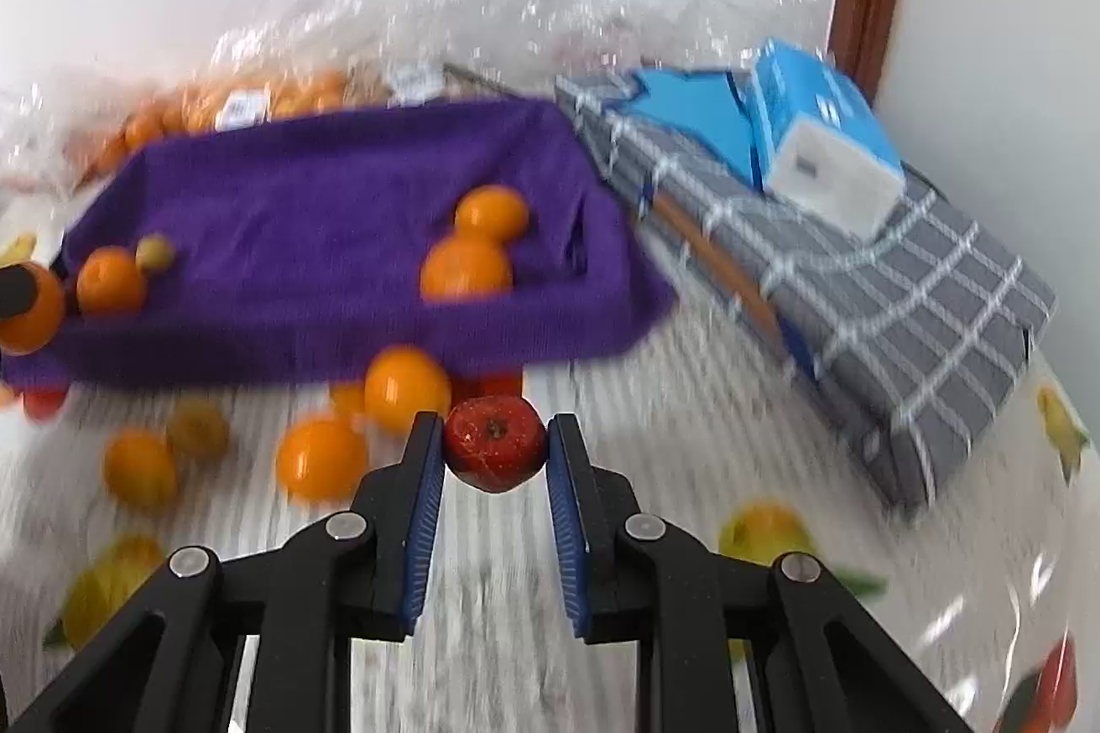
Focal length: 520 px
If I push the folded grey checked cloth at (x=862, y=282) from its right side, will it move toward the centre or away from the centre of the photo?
toward the centre
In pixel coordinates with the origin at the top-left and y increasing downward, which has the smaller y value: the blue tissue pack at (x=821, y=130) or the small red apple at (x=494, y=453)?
the blue tissue pack
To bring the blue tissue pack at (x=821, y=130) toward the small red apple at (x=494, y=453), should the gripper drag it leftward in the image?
yes
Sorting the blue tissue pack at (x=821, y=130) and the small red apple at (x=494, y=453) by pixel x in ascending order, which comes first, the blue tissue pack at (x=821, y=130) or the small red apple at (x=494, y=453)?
the small red apple
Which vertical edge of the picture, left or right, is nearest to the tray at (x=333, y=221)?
left
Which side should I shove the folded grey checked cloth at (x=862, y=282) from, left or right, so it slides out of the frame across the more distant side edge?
right
